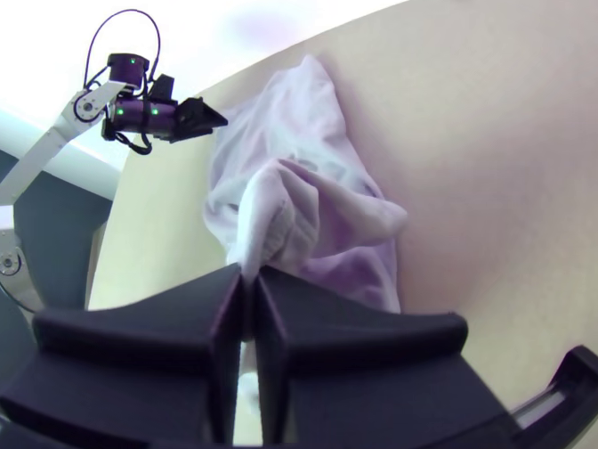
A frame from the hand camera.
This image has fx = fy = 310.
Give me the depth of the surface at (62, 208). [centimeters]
136 cm
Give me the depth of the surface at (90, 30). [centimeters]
45 cm
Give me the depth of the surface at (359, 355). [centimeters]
4 cm
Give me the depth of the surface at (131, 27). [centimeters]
46 cm
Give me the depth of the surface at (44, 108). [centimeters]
71 cm
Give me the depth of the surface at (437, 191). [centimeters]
29 cm
